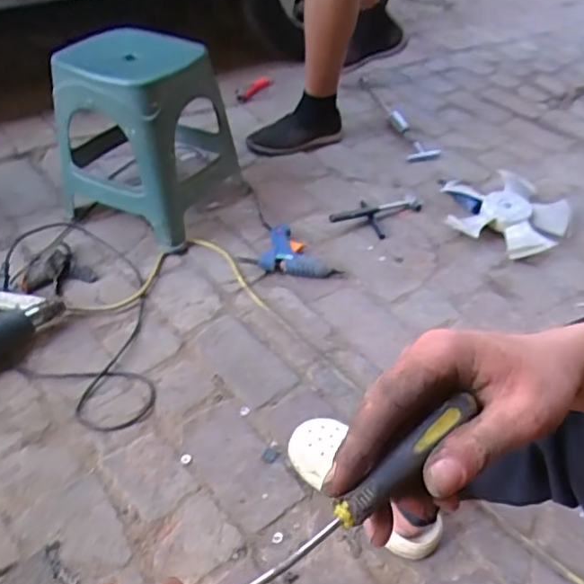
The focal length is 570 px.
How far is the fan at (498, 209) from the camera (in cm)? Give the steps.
Edges: (443, 185), (558, 242)
Real size: about 30.6 cm
Apparent size = sqrt((558 - 443)^2 + (242 - 185)^2) = 128 px
Depth = focal length * real size / apparent size = 570 * 30.6 / 128 = 136.3 cm
